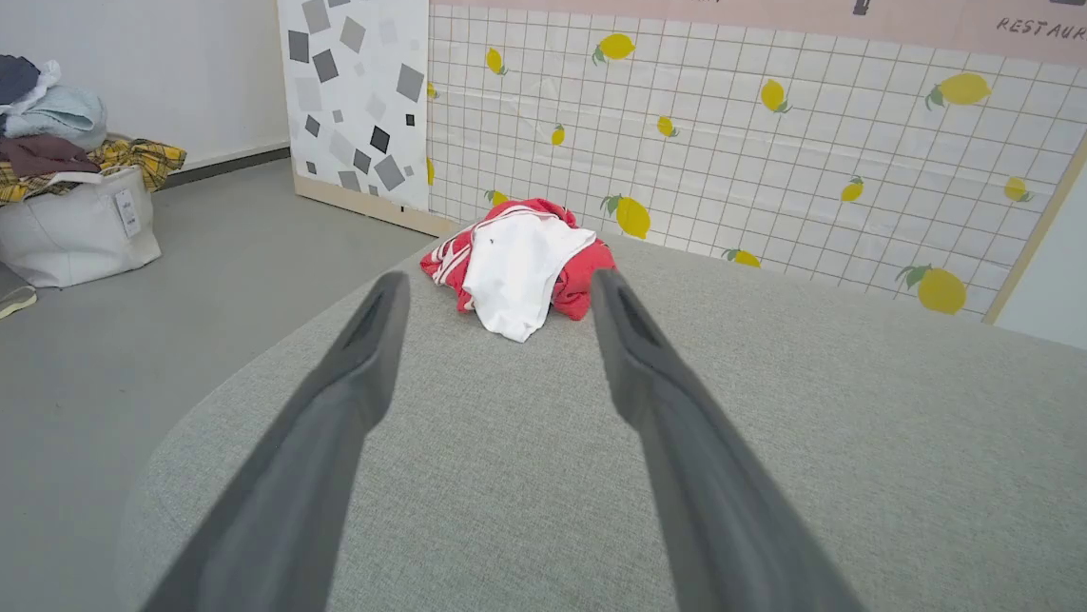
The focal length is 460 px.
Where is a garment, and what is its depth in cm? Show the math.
Location: (522, 264)
Edges: (473, 239), (552, 288)
Apparent size = sqrt((552 - 473)^2 + (288 - 239)^2) = 93 px
Actual size: about 7.8 cm
Depth = focal length * actual size / apparent size = 460 * 7.8 / 93 = 38.6 cm
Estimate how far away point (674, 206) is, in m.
1.016
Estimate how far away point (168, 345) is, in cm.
92.3
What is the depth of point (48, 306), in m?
1.018
